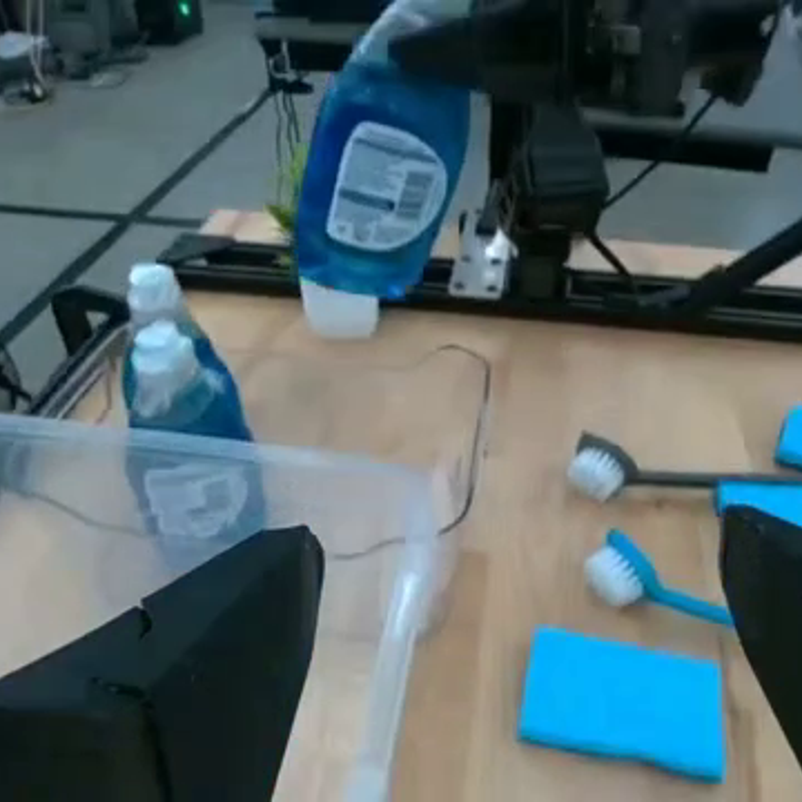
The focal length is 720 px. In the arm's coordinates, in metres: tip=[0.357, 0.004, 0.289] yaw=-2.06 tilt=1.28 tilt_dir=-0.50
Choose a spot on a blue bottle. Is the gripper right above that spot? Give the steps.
Blue bottle: pixel (375, 165)
Spot straight below the gripper: below the image
Offset right in the image ≈ -0.042 m
Offset up in the image ≈ 0.255 m
Image right, in the arm's axes = (cos(yaw), sin(yaw)) = (cos(-2.06), sin(-2.06)) = (-0.470, -0.883)
Image up, in the arm's axes = (-sin(yaw), cos(yaw)) = (0.883, -0.470)
Move = offset right × image right + offset up × image up = -0.042 × (-0.470, -0.883) + 0.255 × (0.883, -0.470) = (0.245, -0.083) m
New position = tip + move = (0.357, 0.004) + (0.245, -0.083) = (0.602, -0.079) m
Length of the move = √(0.245² + (-0.083)²) = 0.259 m
Lined up (within 0.02 m)? 0.259 ≥ 0.02, so no
